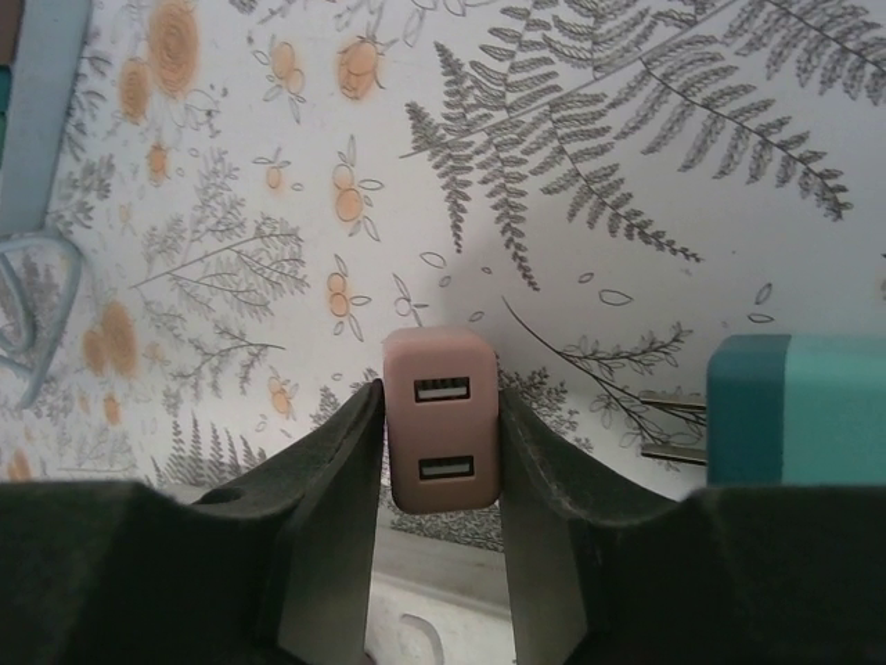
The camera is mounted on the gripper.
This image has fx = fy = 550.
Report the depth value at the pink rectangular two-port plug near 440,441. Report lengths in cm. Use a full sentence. Relative to the camera, the pink rectangular two-port plug near 440,441 sits at a depth of 12.9 cm.
